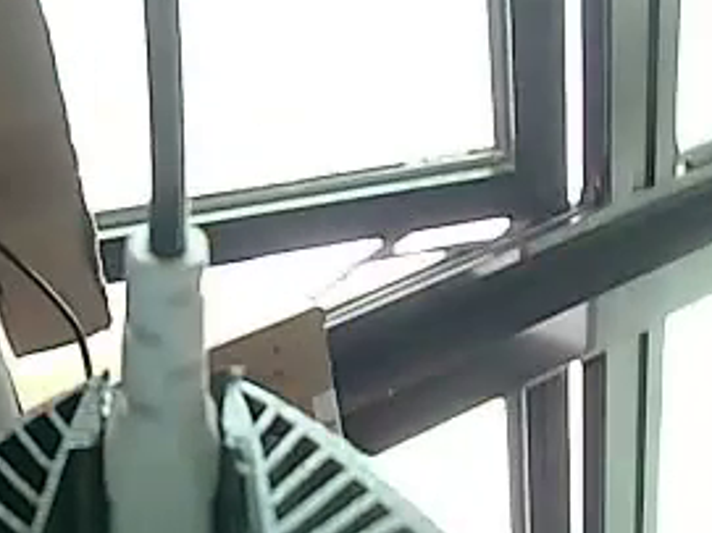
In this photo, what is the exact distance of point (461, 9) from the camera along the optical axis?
2.715 feet

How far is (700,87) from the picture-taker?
87.5cm

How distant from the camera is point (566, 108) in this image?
0.851 metres

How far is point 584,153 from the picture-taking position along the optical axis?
0.848 m

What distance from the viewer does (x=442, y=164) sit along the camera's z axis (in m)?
0.859

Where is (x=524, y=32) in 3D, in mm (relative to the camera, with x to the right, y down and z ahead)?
(110, -156, 813)

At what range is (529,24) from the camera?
2.662 feet

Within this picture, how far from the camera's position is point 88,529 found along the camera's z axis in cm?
11.5

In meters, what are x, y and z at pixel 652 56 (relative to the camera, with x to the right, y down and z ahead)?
(0.192, -0.138, 0.818)

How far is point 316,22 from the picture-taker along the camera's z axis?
0.783 metres
